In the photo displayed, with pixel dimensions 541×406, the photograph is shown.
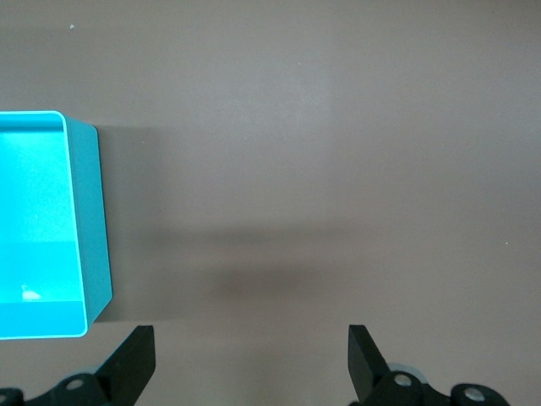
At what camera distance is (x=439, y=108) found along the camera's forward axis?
0.537 metres

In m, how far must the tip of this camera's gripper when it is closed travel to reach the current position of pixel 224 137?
0.417

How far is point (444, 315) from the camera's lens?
597 millimetres

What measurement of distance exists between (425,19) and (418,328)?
530 millimetres

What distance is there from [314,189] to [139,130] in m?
0.303

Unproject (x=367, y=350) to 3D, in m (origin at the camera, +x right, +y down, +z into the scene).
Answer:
(0.036, 0.054, 0.123)

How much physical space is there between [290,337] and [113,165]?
0.430 metres

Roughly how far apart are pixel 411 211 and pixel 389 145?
0.400 feet

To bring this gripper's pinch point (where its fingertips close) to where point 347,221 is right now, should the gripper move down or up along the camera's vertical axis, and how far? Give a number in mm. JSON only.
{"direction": "up", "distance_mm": 37}

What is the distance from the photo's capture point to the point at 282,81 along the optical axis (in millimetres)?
524

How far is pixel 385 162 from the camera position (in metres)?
0.549

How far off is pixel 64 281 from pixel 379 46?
661 mm

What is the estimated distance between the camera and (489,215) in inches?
22.38

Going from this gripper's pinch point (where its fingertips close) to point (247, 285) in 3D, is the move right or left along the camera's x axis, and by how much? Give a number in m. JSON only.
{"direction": "left", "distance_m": 0.035}

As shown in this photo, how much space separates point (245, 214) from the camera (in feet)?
1.828

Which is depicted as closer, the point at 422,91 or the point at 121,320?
the point at 422,91

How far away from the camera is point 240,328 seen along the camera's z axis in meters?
0.591

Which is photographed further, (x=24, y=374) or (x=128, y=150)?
(x=24, y=374)

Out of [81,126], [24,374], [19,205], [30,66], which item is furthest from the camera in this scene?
[24,374]

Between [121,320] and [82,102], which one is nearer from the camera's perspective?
[82,102]

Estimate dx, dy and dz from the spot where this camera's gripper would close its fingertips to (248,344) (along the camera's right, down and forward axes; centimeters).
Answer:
(-3.5, 18.9, 43.2)

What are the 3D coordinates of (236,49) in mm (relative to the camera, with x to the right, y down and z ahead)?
(-58, -248, 515)

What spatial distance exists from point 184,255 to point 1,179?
12.78 inches

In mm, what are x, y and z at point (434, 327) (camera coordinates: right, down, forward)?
(297, 224, 601)

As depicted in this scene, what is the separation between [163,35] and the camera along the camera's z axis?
1.668 feet

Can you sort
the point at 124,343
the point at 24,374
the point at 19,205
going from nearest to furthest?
1. the point at 124,343
2. the point at 19,205
3. the point at 24,374

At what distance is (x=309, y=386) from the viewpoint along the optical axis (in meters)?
0.613
